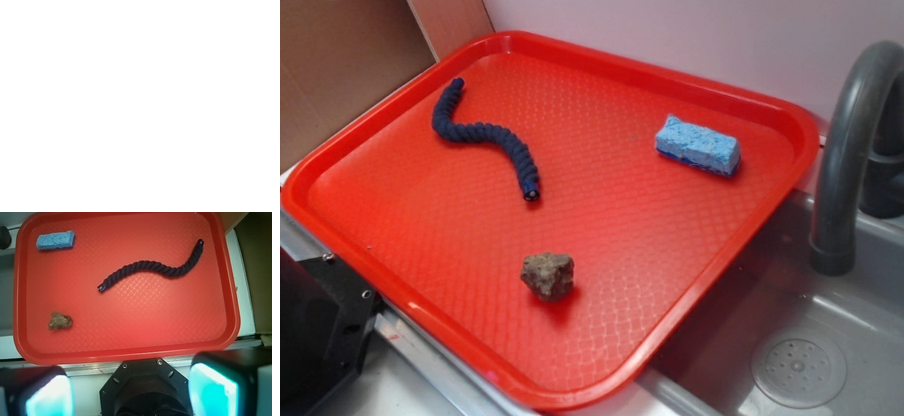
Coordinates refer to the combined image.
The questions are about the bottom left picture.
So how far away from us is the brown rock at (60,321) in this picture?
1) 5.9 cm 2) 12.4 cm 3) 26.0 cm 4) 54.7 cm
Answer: 3)
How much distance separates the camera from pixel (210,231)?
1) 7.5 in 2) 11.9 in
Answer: 2)
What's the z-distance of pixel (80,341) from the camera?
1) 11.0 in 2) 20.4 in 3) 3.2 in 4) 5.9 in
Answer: 1)
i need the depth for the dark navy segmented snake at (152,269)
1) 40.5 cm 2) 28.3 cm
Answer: 2)
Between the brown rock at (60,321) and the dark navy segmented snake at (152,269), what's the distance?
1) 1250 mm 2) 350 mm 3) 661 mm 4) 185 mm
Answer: 4)
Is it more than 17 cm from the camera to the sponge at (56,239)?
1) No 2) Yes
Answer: 2)
